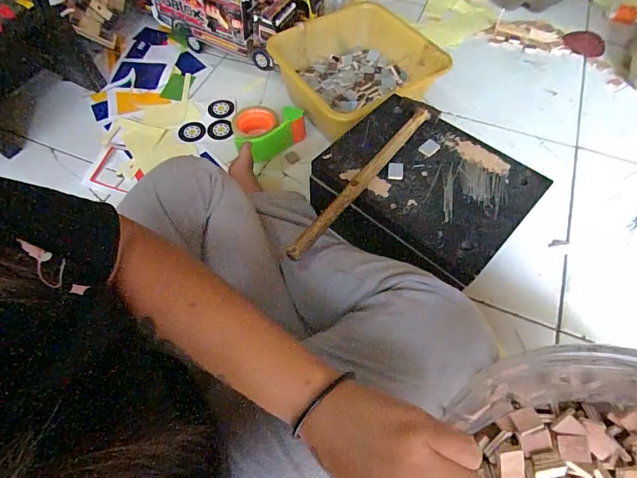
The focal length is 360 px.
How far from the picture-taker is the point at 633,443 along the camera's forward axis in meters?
0.32

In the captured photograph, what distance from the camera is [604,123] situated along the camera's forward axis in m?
0.78

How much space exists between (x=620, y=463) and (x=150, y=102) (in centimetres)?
93.1

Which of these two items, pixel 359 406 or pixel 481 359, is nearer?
pixel 359 406

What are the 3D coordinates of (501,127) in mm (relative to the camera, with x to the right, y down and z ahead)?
(374, -228, 766)

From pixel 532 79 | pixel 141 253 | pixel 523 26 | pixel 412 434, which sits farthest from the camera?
pixel 523 26

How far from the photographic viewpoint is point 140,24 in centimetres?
90.0

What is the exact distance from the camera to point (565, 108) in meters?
0.81

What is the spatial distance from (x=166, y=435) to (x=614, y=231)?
0.75m

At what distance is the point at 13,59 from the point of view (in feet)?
2.09

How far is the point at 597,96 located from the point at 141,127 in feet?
3.27

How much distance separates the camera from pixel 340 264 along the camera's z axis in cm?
43.3

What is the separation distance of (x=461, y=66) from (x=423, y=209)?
0.53 metres

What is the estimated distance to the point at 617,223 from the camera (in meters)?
0.65

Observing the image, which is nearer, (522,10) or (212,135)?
(212,135)

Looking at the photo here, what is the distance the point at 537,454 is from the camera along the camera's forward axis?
0.968 ft

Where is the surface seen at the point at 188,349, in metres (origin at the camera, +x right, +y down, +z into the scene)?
(-0.099, 0.084, 0.261)

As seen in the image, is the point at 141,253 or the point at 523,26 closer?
the point at 141,253

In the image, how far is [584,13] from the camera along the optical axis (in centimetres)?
98.3

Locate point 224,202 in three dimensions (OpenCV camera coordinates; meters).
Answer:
(-0.126, -0.047, 0.468)

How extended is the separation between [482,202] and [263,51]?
1.870 feet

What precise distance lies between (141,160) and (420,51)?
594 mm

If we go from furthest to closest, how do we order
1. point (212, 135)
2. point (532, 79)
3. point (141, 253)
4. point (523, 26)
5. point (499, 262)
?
point (523, 26)
point (532, 79)
point (212, 135)
point (499, 262)
point (141, 253)
